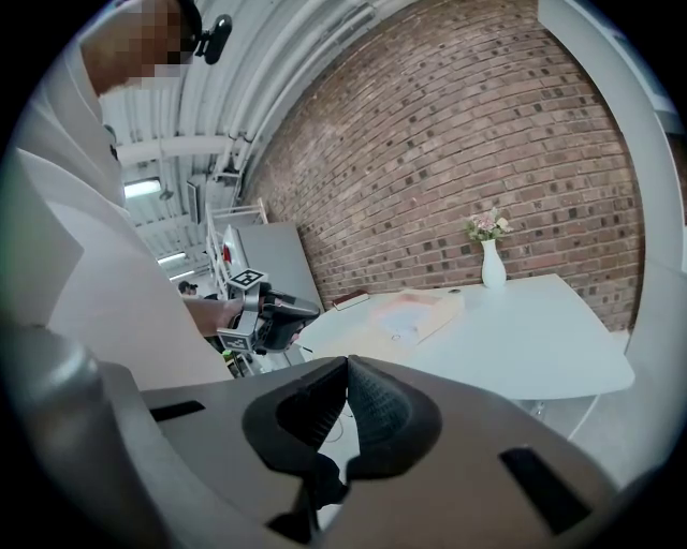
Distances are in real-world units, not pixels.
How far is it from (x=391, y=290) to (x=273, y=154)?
6.908ft

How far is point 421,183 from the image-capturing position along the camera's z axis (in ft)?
2.64

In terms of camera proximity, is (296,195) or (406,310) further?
(296,195)

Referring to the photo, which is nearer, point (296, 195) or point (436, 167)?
point (436, 167)

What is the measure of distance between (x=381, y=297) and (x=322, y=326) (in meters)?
0.46

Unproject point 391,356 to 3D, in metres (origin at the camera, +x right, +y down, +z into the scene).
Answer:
(0.163, 0.273, 0.499)

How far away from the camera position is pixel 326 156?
1.18m

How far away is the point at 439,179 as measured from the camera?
731mm

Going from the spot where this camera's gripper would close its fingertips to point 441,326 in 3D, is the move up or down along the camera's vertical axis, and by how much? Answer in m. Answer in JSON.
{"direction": "down", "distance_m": 0.138}

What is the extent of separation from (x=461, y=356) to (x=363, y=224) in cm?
100.7

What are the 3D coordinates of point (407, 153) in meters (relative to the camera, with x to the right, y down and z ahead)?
(0.384, -0.722, 0.792)

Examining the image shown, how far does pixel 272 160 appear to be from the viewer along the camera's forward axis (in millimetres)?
1719

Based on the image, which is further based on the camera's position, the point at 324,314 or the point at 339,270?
the point at 339,270

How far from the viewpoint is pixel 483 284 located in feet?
2.29

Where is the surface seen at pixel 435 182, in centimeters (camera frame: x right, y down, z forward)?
(51.0, -51.1, 75.2)

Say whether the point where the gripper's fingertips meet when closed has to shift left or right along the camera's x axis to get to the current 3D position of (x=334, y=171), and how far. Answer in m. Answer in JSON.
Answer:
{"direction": "left", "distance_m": 0.060}

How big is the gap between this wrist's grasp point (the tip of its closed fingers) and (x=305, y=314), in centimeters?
24.7

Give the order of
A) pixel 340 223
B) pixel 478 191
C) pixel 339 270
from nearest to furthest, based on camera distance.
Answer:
pixel 478 191 → pixel 340 223 → pixel 339 270

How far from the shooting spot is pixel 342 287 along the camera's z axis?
1.50 m

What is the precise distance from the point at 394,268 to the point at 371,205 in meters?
0.47

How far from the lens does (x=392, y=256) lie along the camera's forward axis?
3.514ft

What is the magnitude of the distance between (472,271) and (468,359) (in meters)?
0.60

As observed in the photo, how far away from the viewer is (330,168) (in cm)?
120.0

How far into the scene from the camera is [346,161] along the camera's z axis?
1.08 m

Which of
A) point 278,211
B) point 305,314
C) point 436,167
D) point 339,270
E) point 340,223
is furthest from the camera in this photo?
point 278,211

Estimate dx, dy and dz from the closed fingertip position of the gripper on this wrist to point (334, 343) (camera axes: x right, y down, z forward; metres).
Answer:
(-0.031, 0.265, 0.614)

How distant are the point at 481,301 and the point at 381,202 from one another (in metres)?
0.82
